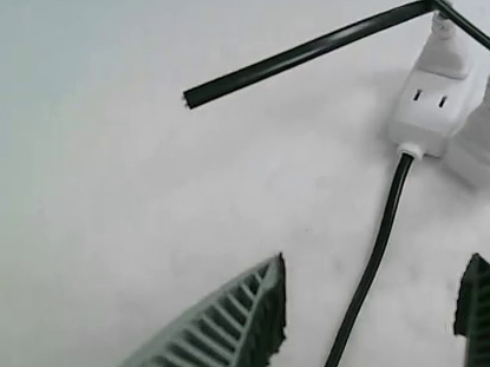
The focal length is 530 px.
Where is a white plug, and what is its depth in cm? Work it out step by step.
Position in the image: (430, 111)
Edge pixels: (408, 77), (469, 103)
Apparent span = √((469 - 408)² + (103 - 77)²) = 66 px
True span ≈ 3.2 cm
Distance from the camera = focal length × true span / apparent span = 530 × 3.2 / 66 = 25.7 cm
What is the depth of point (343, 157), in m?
0.27
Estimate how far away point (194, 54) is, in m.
0.32
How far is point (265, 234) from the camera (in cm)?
24.6
